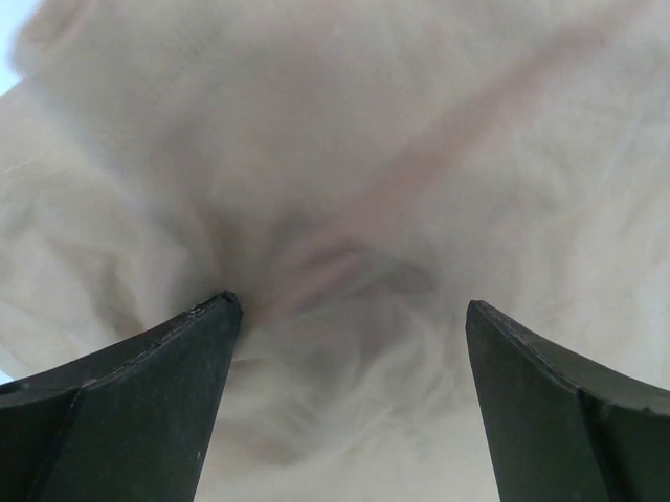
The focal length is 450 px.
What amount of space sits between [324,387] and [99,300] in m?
0.08

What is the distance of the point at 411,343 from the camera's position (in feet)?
0.55

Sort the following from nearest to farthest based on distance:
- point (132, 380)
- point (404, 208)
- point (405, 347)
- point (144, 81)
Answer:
point (132, 380)
point (144, 81)
point (404, 208)
point (405, 347)

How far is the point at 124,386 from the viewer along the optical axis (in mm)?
86

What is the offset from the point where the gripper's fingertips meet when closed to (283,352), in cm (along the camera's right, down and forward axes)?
(-2.3, 1.8, 1.4)

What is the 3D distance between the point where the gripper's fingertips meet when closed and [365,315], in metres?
0.01

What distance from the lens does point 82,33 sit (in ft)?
0.39

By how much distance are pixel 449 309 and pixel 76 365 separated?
118mm

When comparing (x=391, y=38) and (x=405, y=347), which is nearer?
(x=391, y=38)

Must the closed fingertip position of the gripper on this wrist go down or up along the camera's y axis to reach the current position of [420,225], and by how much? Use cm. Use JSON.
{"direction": "up", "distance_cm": 2.7}

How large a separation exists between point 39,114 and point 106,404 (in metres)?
0.09

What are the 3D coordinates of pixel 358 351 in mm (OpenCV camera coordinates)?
(9, 37, 166)

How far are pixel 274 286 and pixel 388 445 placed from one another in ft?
0.29

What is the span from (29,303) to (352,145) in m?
0.11

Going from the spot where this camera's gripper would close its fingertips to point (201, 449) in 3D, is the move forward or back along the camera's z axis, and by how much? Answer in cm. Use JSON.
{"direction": "back", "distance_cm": 2.4}

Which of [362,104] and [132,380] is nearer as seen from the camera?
[132,380]

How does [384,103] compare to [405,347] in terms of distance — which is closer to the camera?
[384,103]

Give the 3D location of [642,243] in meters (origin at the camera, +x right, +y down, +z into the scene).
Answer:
(0.116, -0.003, 0.162)

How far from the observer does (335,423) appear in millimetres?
178

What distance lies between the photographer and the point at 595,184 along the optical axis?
151 mm

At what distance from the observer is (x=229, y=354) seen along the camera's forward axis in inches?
5.76

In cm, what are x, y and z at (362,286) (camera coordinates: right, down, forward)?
(1.0, 1.2, 15.6)

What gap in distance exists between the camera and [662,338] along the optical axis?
0.18m

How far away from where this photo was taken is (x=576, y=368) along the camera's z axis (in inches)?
3.34

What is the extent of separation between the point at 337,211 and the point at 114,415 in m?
0.09

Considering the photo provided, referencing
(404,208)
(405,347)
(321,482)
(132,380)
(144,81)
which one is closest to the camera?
(132,380)

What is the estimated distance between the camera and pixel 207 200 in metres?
0.14
